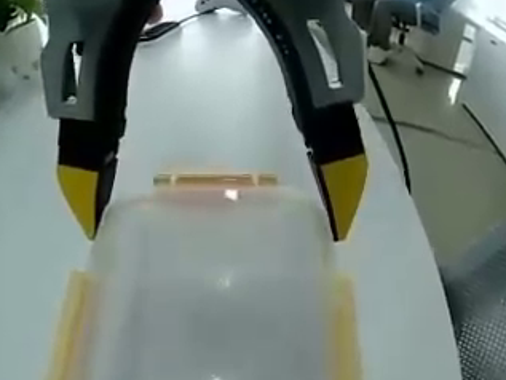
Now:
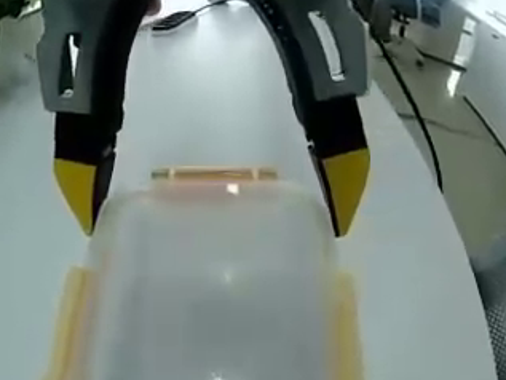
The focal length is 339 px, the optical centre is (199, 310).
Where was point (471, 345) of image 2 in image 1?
[436, 356]
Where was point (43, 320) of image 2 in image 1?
[9, 323]
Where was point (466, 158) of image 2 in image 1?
[465, 167]
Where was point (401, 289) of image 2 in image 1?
[358, 297]
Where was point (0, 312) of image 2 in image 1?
out of view
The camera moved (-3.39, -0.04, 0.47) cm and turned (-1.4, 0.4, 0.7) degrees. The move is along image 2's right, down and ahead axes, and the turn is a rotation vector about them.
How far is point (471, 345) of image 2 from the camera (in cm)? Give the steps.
Match in image 1: (436, 356)
Lens distortion: too large to triangulate
Depth: about 17.5 cm
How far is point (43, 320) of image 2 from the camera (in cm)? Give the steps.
Match in image 1: (9, 323)
Lens distortion: too large to triangulate
Depth: about 21.1 cm
